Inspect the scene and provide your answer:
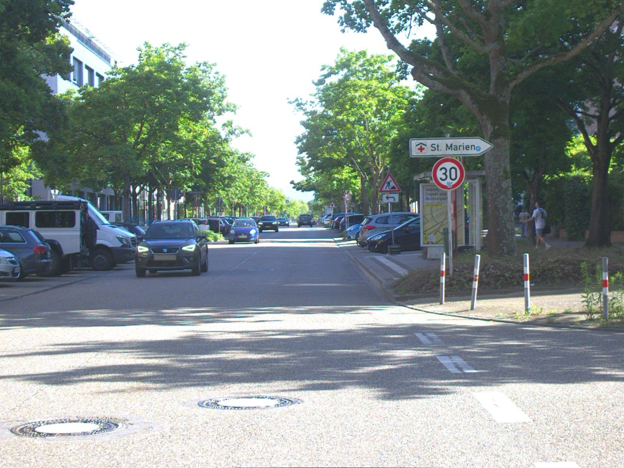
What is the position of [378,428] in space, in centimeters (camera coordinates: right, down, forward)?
(46, 132, 918)

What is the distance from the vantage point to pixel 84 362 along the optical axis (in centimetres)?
1378

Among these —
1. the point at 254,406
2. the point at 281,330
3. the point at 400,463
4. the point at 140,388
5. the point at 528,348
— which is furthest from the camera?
the point at 281,330

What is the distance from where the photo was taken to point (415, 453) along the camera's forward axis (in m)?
8.24

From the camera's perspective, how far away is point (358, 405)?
10.3 metres

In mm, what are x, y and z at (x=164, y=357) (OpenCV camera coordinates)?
(-1577, 1310, 14318)

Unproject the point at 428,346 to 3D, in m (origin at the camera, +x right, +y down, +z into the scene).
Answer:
(1.32, 1.27, 15.10)

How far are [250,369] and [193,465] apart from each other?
4.97 meters

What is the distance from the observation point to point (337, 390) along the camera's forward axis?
11174mm

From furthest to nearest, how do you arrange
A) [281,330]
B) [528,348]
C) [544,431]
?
[281,330] → [528,348] → [544,431]

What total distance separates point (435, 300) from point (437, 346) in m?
8.27

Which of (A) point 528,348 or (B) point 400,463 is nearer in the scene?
(B) point 400,463

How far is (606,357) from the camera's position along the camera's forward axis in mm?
13693

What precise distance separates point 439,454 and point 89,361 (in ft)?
21.2

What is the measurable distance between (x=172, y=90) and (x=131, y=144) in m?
4.77

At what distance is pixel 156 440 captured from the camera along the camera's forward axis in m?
8.86

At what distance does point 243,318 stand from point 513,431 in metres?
11.2

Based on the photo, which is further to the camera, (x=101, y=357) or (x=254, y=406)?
(x=101, y=357)

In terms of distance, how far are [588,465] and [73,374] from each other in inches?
247

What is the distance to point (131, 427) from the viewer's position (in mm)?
9495

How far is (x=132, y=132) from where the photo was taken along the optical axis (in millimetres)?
71399

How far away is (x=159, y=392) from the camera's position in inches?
442

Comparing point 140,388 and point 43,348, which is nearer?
point 140,388
